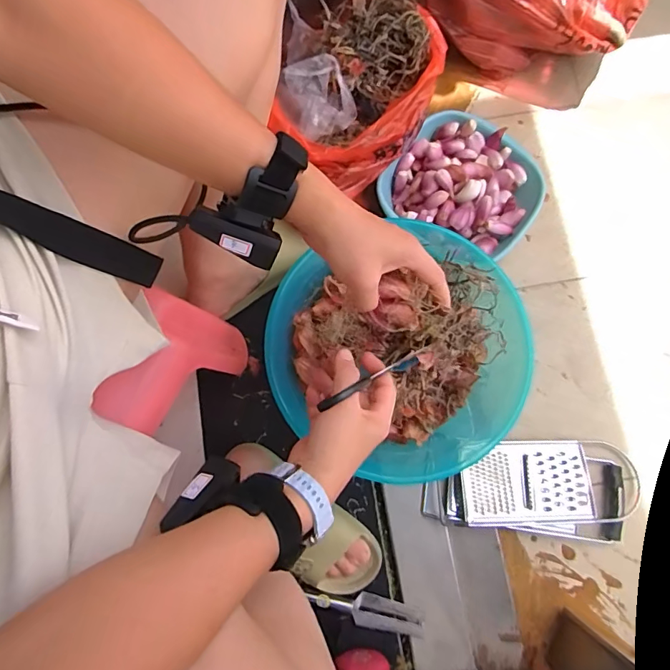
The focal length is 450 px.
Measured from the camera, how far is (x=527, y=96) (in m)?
0.77

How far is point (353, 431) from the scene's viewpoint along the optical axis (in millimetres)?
361

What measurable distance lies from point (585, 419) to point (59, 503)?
25.48 inches

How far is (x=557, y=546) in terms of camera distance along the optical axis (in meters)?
0.62

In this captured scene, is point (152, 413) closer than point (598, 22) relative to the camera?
Yes

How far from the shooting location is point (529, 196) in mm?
641

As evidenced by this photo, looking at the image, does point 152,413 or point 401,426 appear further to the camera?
point 401,426

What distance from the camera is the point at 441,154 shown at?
65.1 cm

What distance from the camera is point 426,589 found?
1.973ft

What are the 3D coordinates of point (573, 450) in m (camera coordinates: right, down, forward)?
(0.333, 0.162, 0.630)

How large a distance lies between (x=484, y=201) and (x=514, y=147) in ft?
0.33

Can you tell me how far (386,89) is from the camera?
24.91 inches

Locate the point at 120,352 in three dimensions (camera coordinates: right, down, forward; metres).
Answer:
(-0.188, 0.015, 0.396)

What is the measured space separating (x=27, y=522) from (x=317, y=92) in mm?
554

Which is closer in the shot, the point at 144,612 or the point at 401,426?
the point at 144,612

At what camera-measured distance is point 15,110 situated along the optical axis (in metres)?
0.33

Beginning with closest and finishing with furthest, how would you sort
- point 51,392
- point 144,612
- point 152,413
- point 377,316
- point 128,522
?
1. point 144,612
2. point 51,392
3. point 128,522
4. point 377,316
5. point 152,413

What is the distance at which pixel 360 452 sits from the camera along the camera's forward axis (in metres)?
0.36

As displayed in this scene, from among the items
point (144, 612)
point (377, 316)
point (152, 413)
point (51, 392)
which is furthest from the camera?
point (152, 413)

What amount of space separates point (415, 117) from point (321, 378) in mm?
396

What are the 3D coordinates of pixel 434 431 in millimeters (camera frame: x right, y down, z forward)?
(137, 133, 621)

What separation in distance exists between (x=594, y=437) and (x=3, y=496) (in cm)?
67.9

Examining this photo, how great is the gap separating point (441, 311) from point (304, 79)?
38.1 centimetres
